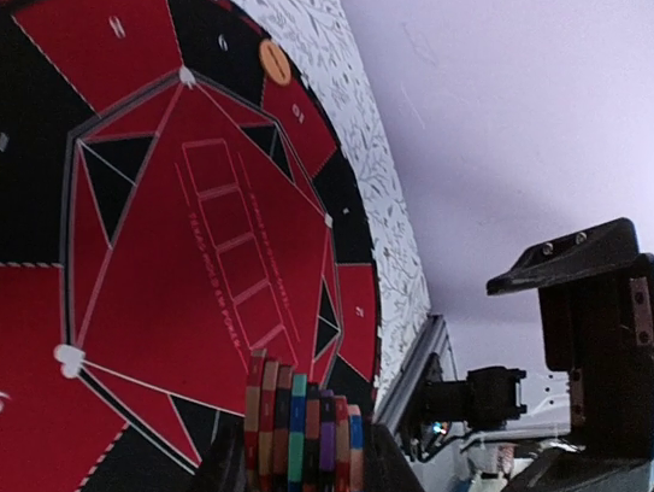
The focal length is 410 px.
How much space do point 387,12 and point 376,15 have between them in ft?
0.067

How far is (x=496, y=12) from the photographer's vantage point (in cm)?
55.8

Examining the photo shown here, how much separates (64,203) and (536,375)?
54.8 centimetres

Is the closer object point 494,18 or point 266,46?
point 266,46

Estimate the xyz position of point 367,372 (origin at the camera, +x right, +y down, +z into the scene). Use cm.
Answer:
(4.5, 13.6, 43.2)

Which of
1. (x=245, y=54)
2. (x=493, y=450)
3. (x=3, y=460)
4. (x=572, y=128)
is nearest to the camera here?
(x=3, y=460)

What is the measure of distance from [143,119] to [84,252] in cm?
9.3

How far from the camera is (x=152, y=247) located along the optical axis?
21.9cm

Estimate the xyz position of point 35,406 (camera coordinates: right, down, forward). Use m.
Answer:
(-0.128, 0.073, 0.141)

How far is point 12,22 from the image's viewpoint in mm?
148

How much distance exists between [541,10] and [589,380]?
1.954ft

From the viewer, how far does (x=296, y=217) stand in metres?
0.363

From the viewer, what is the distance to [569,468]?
0.531ft

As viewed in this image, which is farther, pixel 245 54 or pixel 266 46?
pixel 266 46

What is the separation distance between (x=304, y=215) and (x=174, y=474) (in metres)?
0.245

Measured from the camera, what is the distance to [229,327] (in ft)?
0.864

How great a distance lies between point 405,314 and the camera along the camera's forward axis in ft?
1.879

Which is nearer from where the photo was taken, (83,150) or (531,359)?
(83,150)

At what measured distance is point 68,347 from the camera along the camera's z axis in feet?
0.534

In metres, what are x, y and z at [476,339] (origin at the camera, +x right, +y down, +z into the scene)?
(0.285, 0.178, 0.736)

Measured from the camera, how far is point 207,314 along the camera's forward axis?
9.78 inches

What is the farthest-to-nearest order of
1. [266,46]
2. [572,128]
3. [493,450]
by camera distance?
[493,450] > [572,128] > [266,46]

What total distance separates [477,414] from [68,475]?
48.9 centimetres
